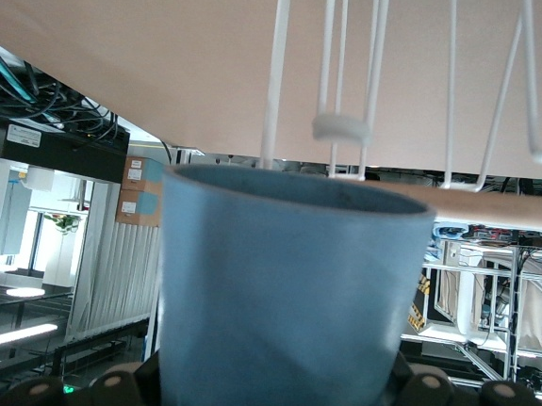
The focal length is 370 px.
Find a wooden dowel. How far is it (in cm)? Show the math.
Location: (490, 204)
Opposite edges: (481, 224), (484, 192)
Apparent size = √((484 − 481)² + (224 − 192)²) = 32 px
True size ≈ 1.4 cm
Depth = focal length × true size ÷ apparent size = 370 × 1.4 ÷ 32 = 16.2 cm
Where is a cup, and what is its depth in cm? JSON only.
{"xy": [282, 291], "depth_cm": 8.1}
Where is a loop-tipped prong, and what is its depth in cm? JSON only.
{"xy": [341, 128], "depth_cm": 21.5}
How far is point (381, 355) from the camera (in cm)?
9.8
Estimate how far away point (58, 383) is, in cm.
10.9
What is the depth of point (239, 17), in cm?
33.2
